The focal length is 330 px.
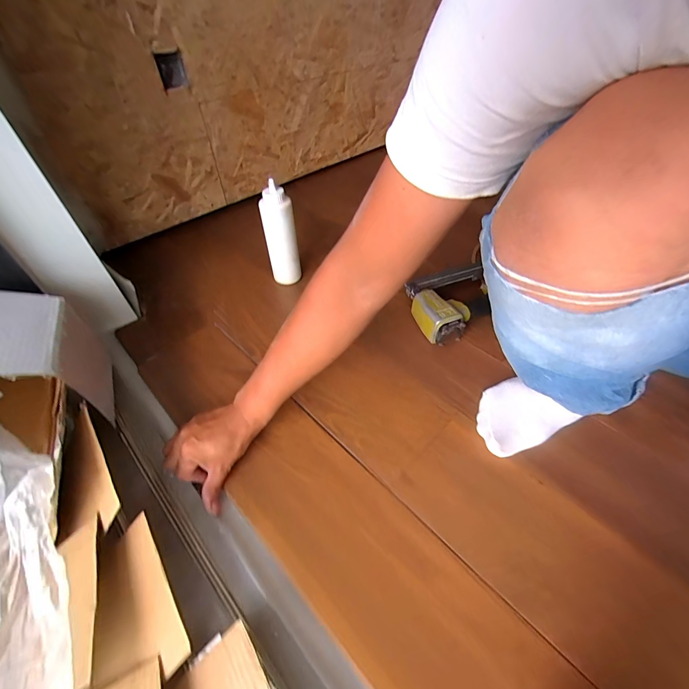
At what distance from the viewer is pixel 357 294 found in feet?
1.23

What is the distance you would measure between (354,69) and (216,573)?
4.044ft

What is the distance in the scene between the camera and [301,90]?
2.963 ft

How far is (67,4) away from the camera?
566 mm

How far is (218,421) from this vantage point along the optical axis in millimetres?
445

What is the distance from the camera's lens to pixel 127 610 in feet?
1.11

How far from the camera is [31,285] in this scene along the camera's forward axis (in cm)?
49.9

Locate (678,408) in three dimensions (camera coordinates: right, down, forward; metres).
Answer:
(0.527, 0.101, 0.521)

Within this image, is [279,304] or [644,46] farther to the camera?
[279,304]

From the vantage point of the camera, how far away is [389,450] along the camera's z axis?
47.4 cm

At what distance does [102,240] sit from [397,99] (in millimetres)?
1030

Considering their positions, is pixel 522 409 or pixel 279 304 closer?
pixel 522 409

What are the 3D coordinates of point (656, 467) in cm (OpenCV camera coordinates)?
(44.5, 17.5, 46.9)

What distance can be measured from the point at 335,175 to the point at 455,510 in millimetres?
1079

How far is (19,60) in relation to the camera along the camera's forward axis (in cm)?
53.7

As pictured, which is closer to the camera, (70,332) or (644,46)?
(644,46)

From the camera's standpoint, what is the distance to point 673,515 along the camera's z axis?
42.0 centimetres

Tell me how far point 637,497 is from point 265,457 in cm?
50.8

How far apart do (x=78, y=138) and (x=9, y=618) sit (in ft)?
2.53

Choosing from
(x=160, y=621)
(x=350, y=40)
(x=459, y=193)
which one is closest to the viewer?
(x=459, y=193)

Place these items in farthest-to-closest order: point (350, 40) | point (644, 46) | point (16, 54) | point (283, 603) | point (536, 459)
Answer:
1. point (350, 40)
2. point (16, 54)
3. point (536, 459)
4. point (283, 603)
5. point (644, 46)

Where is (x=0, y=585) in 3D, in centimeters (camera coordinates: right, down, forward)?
(-33.1, 23.2, 31.8)

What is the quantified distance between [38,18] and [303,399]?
0.76 meters
